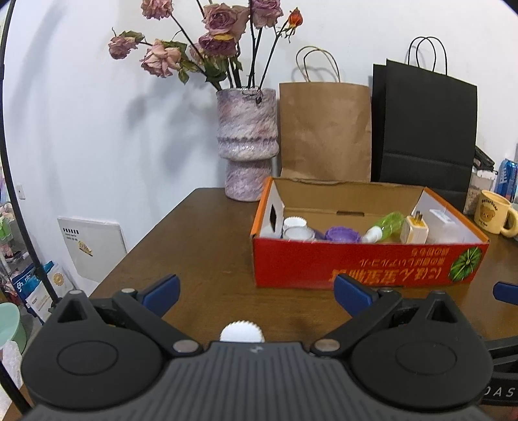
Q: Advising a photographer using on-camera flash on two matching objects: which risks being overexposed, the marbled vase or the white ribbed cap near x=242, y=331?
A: The white ribbed cap
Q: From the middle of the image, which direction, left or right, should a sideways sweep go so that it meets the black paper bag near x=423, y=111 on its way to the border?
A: Right
